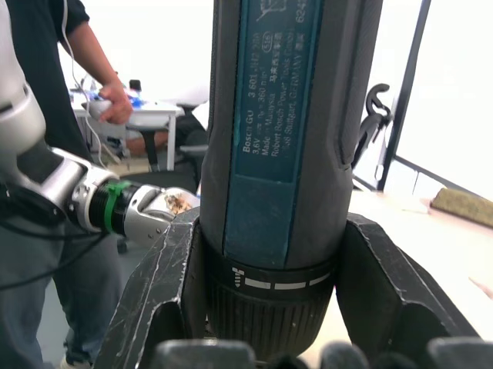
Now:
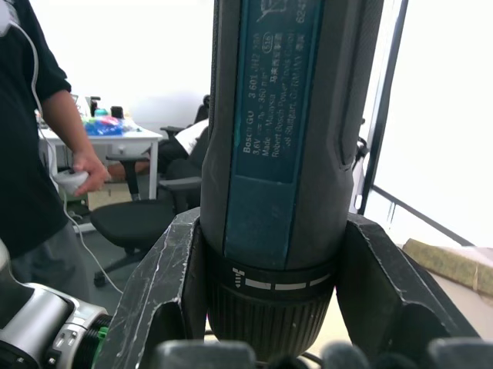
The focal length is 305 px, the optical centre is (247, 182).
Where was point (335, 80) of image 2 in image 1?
on the gripper
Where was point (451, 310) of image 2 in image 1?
on the gripper
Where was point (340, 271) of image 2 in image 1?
on the gripper
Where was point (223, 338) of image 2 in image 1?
on the gripper
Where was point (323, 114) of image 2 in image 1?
on the gripper
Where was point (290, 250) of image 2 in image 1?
on the gripper
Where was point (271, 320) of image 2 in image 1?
on the gripper
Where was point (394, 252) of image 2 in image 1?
on the gripper
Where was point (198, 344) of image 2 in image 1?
on the gripper
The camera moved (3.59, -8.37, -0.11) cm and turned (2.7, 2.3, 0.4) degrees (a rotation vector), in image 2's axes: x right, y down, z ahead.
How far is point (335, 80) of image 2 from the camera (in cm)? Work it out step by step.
In image 1: it moves with the camera, so can't triangulate
Estimated depth ≈ 5.8 cm
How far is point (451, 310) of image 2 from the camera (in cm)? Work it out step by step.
In image 1: it moves with the camera, so can't triangulate
Estimated depth ≈ 5.6 cm
